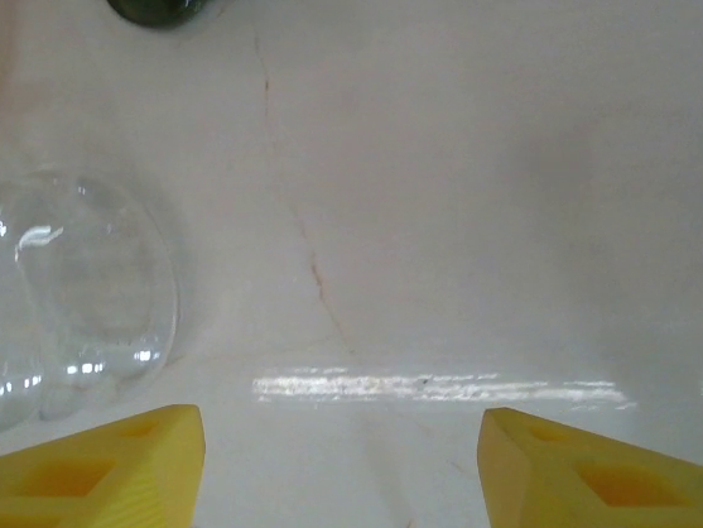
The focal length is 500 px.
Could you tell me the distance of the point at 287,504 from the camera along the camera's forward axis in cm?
21.5

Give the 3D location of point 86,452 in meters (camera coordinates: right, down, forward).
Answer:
(-0.038, 0.027, 0.071)

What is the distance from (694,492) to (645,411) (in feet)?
0.360

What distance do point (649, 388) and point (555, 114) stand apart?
91 mm

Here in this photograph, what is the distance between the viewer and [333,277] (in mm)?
188

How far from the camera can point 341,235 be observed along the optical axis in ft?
0.605

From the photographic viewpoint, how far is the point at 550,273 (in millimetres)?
162

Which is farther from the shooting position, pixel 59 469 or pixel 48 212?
pixel 48 212

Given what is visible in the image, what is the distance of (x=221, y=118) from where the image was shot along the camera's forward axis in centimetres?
19.3

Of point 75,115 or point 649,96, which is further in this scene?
point 75,115

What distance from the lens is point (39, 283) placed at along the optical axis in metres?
0.244

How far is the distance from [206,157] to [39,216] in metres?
0.104

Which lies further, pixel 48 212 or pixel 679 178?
pixel 48 212

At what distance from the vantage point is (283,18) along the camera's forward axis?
0.178 m

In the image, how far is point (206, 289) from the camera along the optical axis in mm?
209

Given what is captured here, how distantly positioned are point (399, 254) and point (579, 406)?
0.078 metres

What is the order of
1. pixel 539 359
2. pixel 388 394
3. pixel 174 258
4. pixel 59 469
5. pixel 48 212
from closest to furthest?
pixel 59 469, pixel 539 359, pixel 388 394, pixel 174 258, pixel 48 212

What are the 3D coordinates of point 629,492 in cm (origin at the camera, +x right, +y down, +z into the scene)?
(4.0, 3.3, 7.3)

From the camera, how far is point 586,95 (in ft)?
0.492

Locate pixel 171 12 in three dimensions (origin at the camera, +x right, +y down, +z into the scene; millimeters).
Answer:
(-68, -95, 181)

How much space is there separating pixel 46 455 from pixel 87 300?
0.185m

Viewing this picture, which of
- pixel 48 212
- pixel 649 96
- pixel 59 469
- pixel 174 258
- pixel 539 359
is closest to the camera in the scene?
pixel 59 469

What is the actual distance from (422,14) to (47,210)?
194mm
